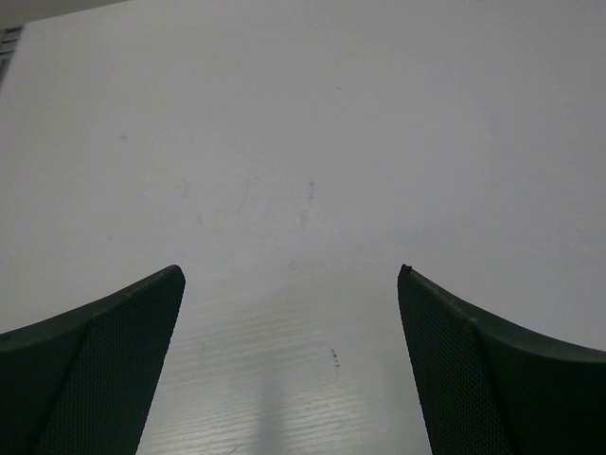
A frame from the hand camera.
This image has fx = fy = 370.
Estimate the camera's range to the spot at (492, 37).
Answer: 37.3 centimetres
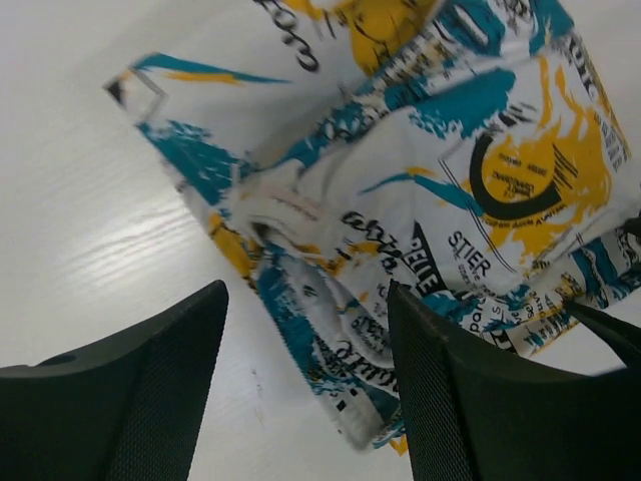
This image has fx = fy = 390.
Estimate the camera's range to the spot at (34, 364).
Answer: 23.7 centimetres
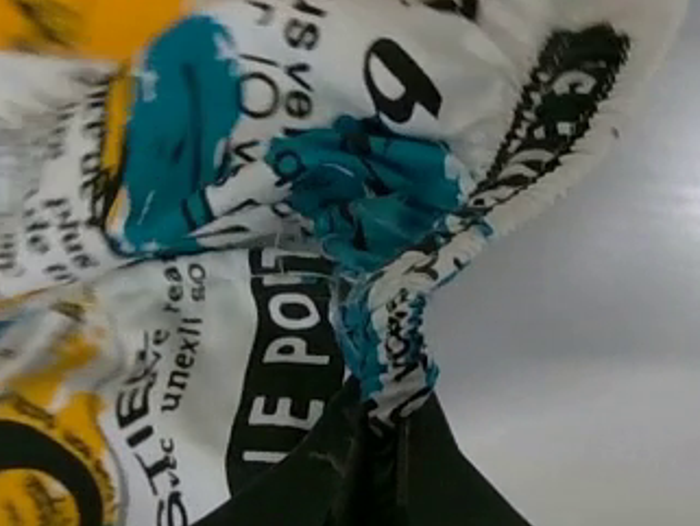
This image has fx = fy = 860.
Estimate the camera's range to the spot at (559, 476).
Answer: 27.5 centimetres
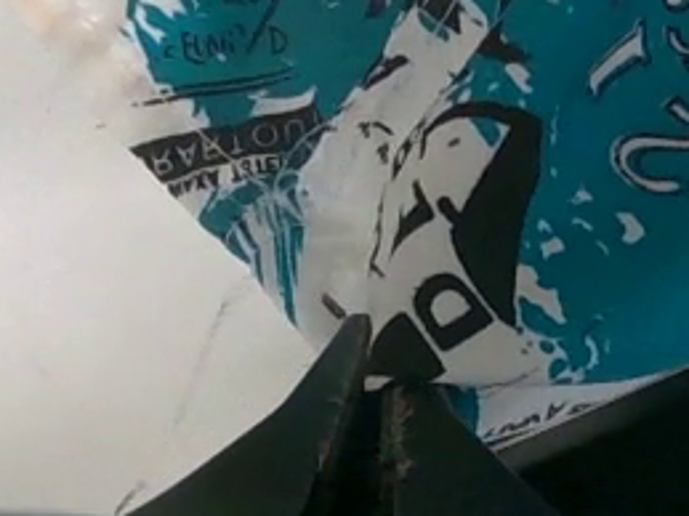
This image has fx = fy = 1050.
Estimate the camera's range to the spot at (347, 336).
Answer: 13.3 centimetres
